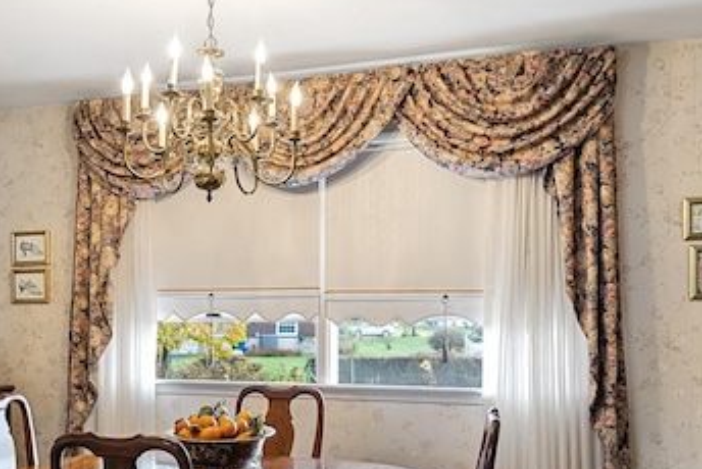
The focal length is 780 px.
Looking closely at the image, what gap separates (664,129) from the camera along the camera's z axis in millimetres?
3656

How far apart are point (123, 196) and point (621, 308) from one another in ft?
8.44

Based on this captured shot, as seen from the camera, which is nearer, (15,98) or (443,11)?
(443,11)

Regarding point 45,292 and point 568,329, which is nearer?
point 568,329

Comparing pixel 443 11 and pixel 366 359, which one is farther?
pixel 366 359

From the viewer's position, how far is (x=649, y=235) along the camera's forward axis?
3625 millimetres

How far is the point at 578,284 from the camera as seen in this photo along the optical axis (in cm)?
357

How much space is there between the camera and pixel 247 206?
4098 millimetres

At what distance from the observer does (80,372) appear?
13.5 feet

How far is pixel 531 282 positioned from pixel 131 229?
211 centimetres

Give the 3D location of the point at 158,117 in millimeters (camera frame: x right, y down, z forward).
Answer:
(-602, -362, 2440)

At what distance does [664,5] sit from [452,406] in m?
1.92

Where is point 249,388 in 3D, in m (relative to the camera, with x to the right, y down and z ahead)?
(-0.46, 0.70, 3.46)

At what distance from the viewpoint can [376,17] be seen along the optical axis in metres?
3.31

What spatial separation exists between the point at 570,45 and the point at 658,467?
1.92 m

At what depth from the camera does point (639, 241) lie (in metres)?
3.63

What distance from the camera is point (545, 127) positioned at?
361 cm

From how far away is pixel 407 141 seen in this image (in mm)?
3916

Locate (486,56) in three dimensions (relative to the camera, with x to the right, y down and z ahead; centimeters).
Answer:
(62, -82, 379)

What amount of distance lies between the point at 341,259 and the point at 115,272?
1.26 metres

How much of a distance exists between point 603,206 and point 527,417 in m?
1.00
